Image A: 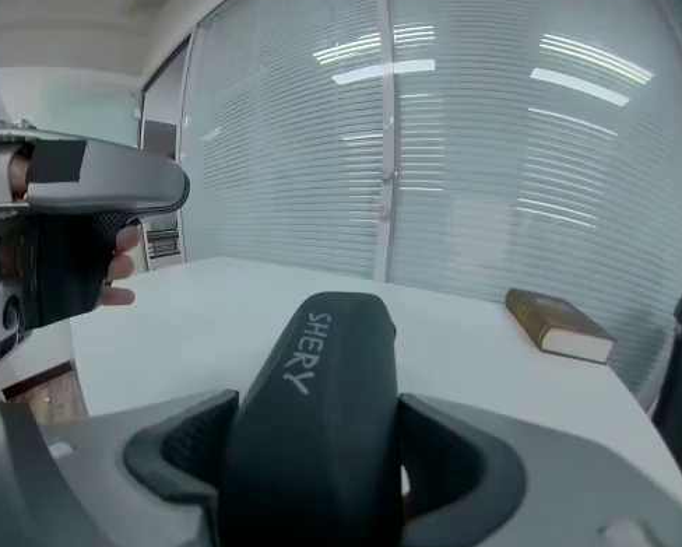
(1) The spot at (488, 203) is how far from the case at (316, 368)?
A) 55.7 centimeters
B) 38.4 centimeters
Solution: A
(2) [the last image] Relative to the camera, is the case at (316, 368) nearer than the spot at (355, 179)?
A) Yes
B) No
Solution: A
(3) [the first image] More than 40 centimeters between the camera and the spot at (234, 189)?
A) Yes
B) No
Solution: A
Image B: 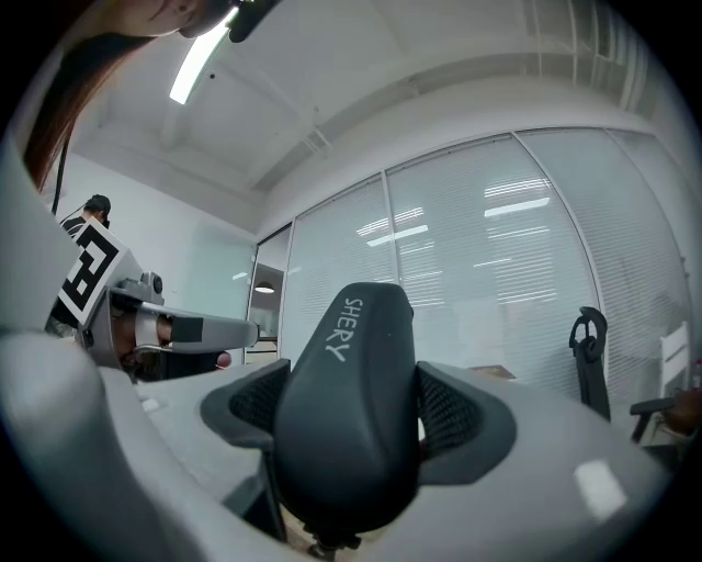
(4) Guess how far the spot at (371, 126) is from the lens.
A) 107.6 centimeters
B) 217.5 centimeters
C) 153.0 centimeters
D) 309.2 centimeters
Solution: C
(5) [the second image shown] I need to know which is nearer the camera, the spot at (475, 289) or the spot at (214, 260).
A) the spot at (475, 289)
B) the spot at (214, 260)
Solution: A
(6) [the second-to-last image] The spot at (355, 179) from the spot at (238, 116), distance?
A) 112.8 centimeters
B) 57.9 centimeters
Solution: B
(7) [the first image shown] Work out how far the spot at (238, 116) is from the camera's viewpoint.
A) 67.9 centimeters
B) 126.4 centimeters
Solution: A
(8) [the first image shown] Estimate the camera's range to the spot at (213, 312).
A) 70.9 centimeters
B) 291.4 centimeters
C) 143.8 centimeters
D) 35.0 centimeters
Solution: D
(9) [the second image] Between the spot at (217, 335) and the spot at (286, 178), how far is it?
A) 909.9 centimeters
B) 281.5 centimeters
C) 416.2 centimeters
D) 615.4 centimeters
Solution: B
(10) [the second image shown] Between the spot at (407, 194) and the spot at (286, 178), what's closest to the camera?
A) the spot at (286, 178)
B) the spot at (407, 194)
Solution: B
